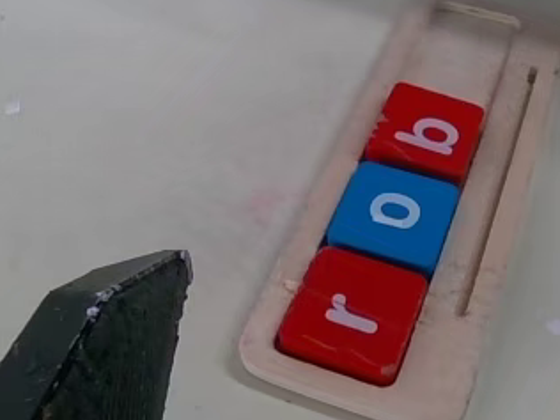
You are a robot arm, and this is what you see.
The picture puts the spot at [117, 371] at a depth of 79 mm.
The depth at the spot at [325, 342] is 172 mm.
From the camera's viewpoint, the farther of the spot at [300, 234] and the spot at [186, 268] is the spot at [300, 234].
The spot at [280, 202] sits 206 mm from the camera.
